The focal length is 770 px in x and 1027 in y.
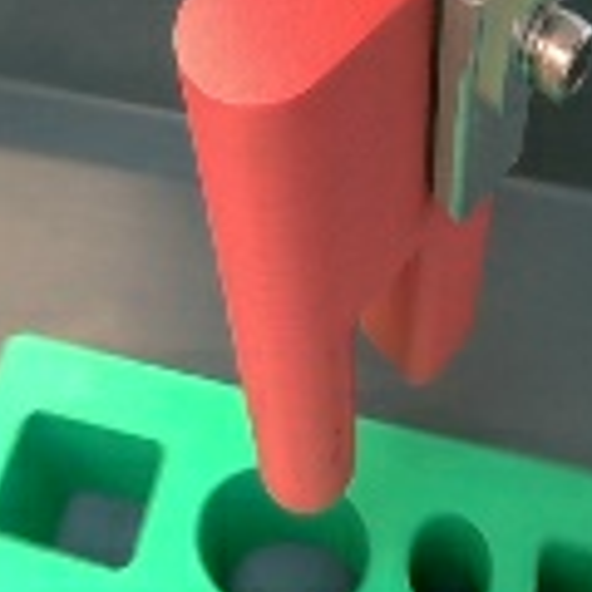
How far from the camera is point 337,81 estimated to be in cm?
10.3

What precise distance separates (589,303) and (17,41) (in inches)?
11.97

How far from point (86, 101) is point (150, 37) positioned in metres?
0.054

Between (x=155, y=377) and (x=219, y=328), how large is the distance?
0.230ft

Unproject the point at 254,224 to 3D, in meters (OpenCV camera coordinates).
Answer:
(-0.006, -0.008, 0.114)

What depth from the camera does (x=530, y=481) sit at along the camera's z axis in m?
0.249

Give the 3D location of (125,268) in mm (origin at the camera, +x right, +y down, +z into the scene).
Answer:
(-78, -10, 367)

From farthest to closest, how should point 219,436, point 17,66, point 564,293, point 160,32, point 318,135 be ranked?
point 17,66, point 160,32, point 564,293, point 219,436, point 318,135

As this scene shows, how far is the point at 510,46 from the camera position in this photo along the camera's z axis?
0.108 metres

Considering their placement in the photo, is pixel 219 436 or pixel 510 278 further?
pixel 510 278

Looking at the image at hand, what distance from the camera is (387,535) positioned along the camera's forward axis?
0.247 m

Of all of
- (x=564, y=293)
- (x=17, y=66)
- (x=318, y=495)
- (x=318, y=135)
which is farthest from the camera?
(x=17, y=66)

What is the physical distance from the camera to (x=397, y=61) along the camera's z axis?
0.364 ft

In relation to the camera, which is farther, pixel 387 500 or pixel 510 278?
pixel 510 278

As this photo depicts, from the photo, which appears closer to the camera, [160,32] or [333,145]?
[333,145]

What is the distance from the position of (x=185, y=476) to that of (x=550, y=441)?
0.148 meters

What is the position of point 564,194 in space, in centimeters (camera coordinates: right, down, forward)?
(13.1, -3.7, 36.3)

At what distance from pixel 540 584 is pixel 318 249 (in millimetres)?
175

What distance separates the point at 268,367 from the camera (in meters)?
0.138

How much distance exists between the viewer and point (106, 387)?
0.923 feet

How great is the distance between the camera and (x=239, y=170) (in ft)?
0.352

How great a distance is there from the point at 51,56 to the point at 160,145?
2.71 inches

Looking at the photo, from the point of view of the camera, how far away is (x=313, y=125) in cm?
10.4
